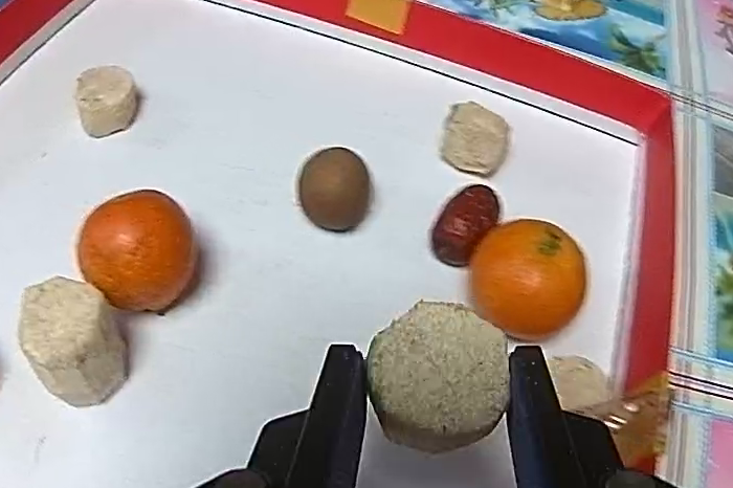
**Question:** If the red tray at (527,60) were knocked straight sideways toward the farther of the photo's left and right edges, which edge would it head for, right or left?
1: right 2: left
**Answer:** 2

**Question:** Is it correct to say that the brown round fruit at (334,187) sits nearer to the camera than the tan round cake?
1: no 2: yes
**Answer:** 1

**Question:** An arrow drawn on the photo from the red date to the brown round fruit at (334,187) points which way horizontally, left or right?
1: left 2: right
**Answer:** 1

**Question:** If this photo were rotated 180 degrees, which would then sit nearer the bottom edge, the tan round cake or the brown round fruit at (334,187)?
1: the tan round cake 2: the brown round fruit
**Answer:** 2

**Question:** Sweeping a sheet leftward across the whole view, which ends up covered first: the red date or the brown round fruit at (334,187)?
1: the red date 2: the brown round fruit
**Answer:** 1

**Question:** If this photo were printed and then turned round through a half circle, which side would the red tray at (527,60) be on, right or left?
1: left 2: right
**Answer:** 1

